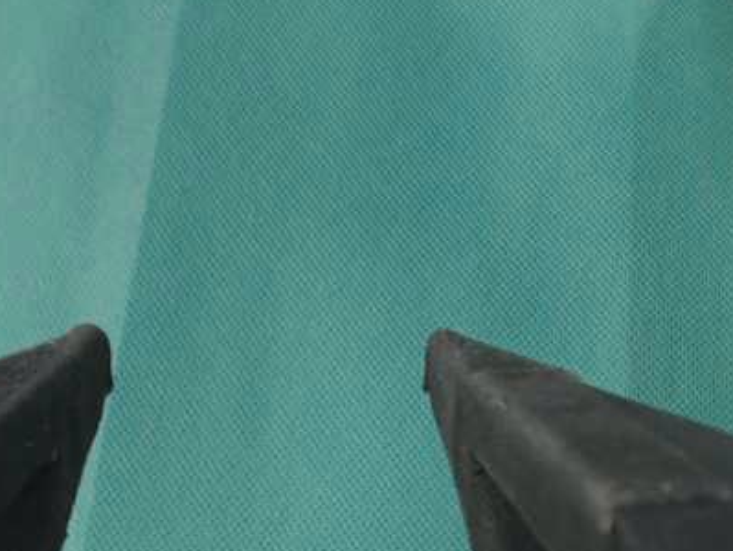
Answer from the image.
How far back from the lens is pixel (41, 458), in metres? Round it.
0.12 m
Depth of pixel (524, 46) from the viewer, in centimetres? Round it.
30 cm
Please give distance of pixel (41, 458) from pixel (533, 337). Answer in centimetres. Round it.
16 cm
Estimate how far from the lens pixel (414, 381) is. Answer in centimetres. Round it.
27 cm
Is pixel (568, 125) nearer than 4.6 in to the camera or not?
no
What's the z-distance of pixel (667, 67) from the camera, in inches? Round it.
12 in
